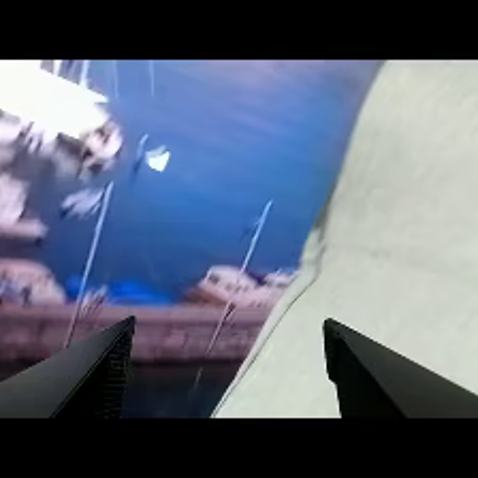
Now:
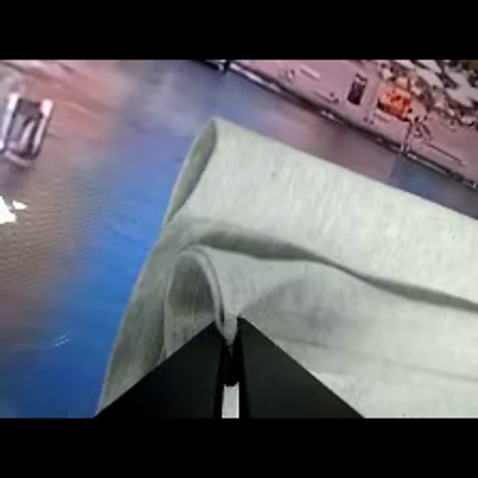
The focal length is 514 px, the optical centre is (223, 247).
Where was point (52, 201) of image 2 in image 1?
[251, 96]
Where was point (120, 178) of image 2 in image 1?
[297, 81]
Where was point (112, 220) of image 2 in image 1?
[289, 111]
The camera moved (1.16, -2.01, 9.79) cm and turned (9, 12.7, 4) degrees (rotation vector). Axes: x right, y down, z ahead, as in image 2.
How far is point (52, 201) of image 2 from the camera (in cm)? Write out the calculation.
Same point in image 1: (251, 96)
Lens distortion: small
Without the rotation = (251, 96) rotated by (-9, -12.7, -4) degrees = (129, 182)
Shift in x = 129 − 52 = 77 px
Pixels from centre = 129 − 223 = -94 px
Depth = (focal length × move right − pixels from centre × move ahead) ÷ shift = (514 × 1.16 − (-94) × 9.79) ÷ 77 = (596.24 − (-920.26)) ÷ 77 = 1516.5 ÷ 77 = 19.7 cm
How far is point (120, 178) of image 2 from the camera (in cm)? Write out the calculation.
Same point in image 1: (297, 81)
Lens distortion: small
Without the rotation = (297, 81) rotated by (-9, -12.7, -4) degrees = (173, 167)
Shift in x = 173 − 120 = 53 px
Pixels from centre = 173 − 223 = -50 px
Depth = (focal length × move right − pixels from centre × move ahead) ÷ shift = (514 × 1.16 − (-50) × 9.79) ÷ 53 = (596.24 − (-489.5)) ÷ 53 = 1085.74 ÷ 53 = 20.5 cm
